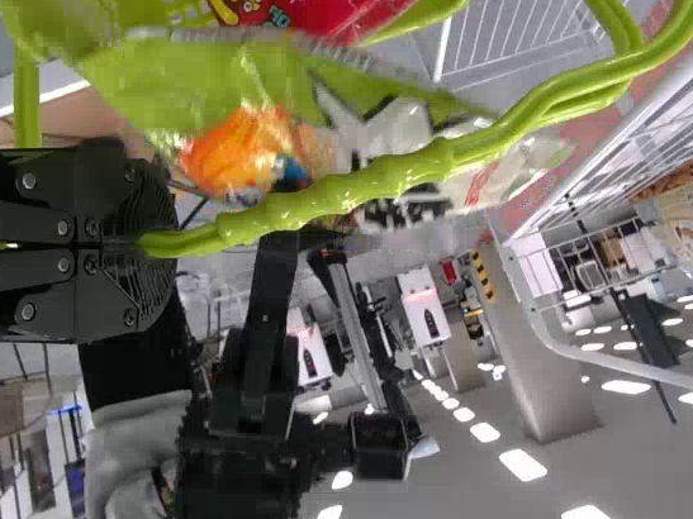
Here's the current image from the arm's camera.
* **handle (x, y):** (x=360, y=182)
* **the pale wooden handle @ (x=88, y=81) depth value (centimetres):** Pale wooden handle not visible.
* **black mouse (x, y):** Black mouse not found.
